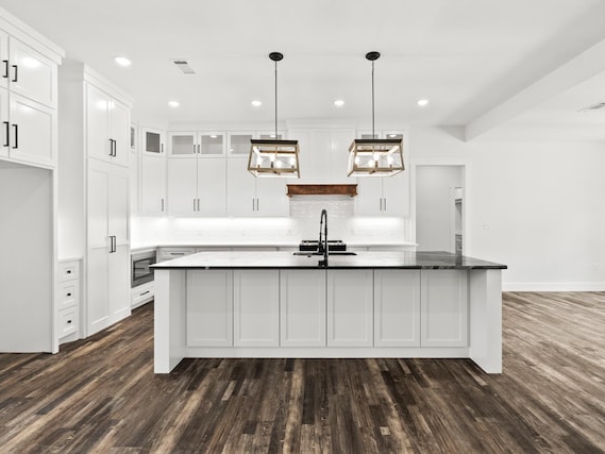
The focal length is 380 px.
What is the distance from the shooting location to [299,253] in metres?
3.97

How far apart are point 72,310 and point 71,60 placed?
8.49ft

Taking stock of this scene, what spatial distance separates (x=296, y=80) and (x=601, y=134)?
506 centimetres

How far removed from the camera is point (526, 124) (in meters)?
5.21

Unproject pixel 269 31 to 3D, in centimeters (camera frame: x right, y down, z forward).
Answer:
(-28, -167, 321)

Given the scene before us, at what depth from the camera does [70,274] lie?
390cm

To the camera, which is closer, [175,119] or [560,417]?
[560,417]

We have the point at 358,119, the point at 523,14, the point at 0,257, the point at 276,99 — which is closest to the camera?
the point at 523,14

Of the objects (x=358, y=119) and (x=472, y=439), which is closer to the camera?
(x=472, y=439)

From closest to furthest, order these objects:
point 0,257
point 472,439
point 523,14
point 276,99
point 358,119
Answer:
point 472,439 < point 523,14 < point 0,257 < point 276,99 < point 358,119

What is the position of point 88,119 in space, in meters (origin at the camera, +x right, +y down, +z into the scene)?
(-2.31, -1.16, 4.12)

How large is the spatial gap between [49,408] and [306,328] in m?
1.96

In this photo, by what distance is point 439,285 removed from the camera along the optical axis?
3367mm

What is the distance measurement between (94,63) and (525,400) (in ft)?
16.1

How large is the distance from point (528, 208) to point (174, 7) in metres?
6.23

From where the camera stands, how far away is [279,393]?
2.72 meters

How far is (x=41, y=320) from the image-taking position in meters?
3.63

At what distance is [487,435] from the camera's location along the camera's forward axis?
2159 millimetres

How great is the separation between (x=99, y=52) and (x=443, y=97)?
3.98 m

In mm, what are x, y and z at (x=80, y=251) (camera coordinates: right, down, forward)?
(-2355, 260, 4044)

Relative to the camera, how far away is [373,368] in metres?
3.20

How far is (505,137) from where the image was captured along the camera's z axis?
6.01 m

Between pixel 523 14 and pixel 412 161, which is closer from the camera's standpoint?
pixel 523 14
